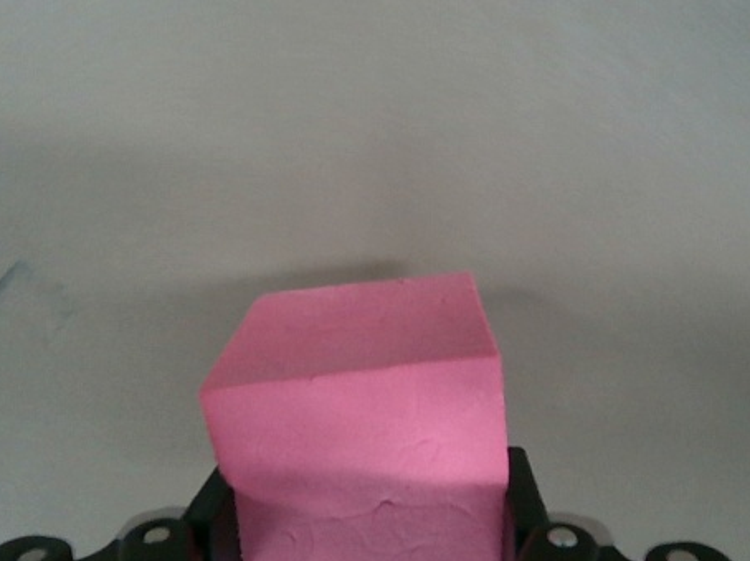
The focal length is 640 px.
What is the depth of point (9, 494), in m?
0.225
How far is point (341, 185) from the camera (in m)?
0.209
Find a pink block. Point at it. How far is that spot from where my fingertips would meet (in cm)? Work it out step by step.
Where the fingertips would meet: at (376, 499), depth: about 16.4 cm
Pink block: at (354, 395), depth: about 12.9 cm
Ahead = object depth - fingertip depth = 12.9 - 16.4 = -3.5 cm
Right of the fingertips: about -0.2 cm
Down from the fingertips: about -3.5 cm
Straight-line distance = sqrt(ahead^2 + right^2 + down^2) = sqrt((-3.5)^2 + (-0.2)^2 + (-3.5)^2) = 5.0 cm
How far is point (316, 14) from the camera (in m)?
0.197
